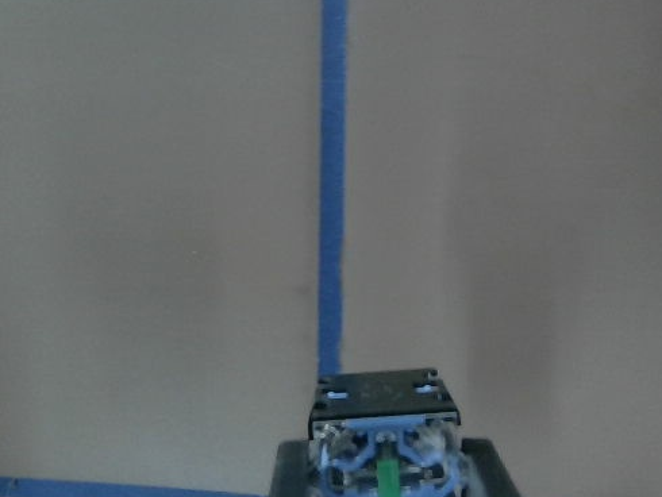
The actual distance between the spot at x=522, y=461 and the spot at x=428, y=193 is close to four inches.
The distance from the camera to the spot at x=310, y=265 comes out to ten inches.
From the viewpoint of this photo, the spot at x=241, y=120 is ten inches away.
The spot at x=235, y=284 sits ten inches from the camera.
